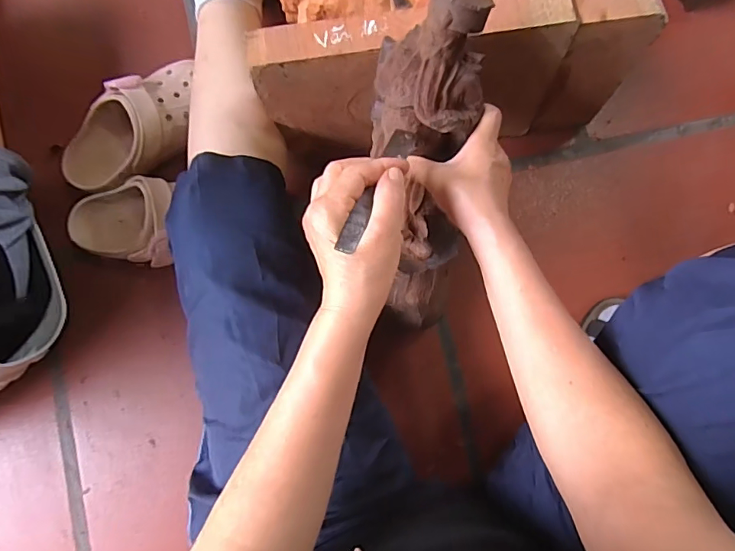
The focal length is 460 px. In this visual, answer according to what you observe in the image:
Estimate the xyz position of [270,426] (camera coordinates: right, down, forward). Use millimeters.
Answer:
(-62, 101, 325)

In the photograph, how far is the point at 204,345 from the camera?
457mm

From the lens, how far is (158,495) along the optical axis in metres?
0.658

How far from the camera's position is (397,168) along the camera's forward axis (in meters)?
0.351

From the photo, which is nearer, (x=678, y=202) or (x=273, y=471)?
(x=273, y=471)

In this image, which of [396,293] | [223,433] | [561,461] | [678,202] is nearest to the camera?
[561,461]

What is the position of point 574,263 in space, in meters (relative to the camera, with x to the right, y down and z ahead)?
(0.296, -0.018, 0.625)

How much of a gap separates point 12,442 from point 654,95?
39.44 inches

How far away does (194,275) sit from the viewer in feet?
1.491

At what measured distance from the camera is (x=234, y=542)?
0.983 ft

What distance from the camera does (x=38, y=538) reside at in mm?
666

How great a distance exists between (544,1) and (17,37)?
693 millimetres

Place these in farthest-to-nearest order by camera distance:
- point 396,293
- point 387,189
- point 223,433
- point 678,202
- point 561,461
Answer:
point 678,202 → point 396,293 → point 223,433 → point 387,189 → point 561,461

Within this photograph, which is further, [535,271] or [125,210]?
[125,210]

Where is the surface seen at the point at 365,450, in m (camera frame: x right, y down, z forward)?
(0.002, 0.167, 0.450)

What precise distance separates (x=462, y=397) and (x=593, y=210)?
12.65 inches

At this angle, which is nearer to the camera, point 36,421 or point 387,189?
point 387,189

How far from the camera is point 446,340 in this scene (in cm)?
62.3

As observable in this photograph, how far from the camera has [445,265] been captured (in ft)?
1.744

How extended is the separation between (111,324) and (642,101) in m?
0.803

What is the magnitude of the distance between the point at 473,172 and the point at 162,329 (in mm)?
496

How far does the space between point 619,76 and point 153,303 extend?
0.667 meters

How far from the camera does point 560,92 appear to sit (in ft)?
1.764
